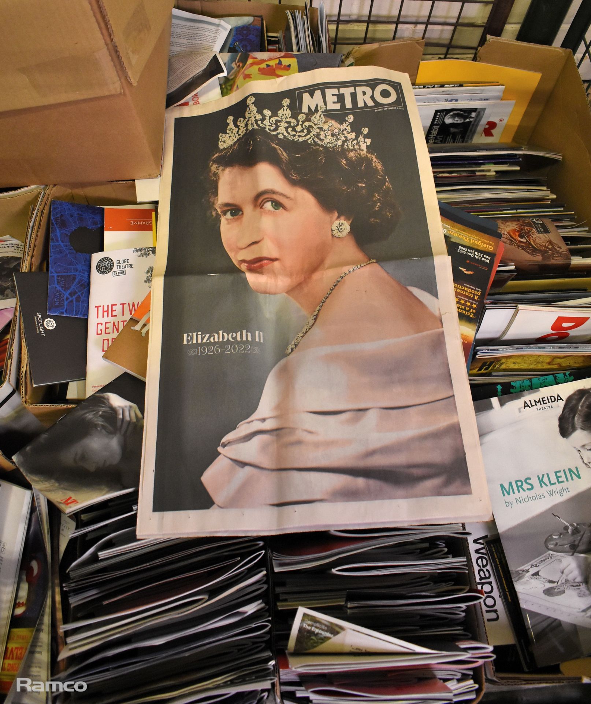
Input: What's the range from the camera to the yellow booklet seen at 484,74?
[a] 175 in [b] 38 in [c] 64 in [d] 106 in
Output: b
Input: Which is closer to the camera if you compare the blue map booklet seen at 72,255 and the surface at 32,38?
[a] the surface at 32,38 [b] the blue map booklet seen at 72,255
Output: a
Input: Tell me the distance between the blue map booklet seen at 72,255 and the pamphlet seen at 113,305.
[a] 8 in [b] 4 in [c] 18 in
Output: b
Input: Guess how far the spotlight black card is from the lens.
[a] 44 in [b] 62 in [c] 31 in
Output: c
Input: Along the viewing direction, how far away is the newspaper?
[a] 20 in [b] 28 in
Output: b
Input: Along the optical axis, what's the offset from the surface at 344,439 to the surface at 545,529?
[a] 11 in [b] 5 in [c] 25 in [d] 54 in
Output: b
